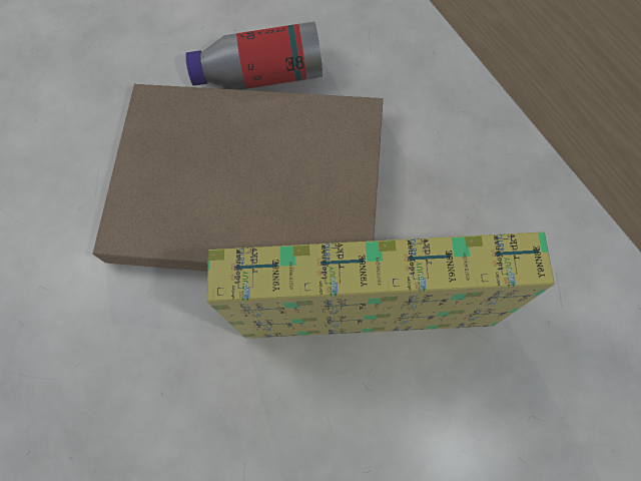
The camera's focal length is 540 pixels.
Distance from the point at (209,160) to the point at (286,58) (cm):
11.5 cm
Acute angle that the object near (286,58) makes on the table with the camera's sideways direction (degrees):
9°
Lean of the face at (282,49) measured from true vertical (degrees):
62°
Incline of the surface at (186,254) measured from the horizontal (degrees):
0°
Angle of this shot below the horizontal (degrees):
70°
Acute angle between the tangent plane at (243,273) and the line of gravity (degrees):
90°
